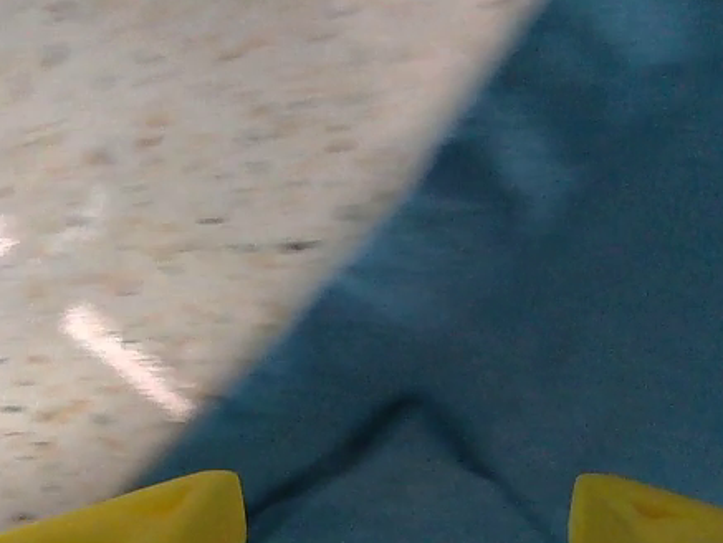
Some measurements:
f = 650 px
quick q: the point at (298, 398) farther from cam than the point at (518, 505)? Format: JSON
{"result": false}
Is it the point at (569, 86) or the point at (548, 341) that's farther from the camera? Format: JSON
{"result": "point at (548, 341)"}
What depth would a depth sensor at the camera report for the point at (449, 67) in cm? Format: JSON
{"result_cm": 11.6}
Along the viewing direction, how far away is the point at (91, 404) in cm? Format: JSON
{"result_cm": 12.8}
The point at (464, 442) is how far from the camera in cm? Format: JSON
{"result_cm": 14.6}
How far would I have to move to get from the point at (518, 505) to the point at (298, 398) in a straight line in cm? Format: JSON
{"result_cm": 6.4}
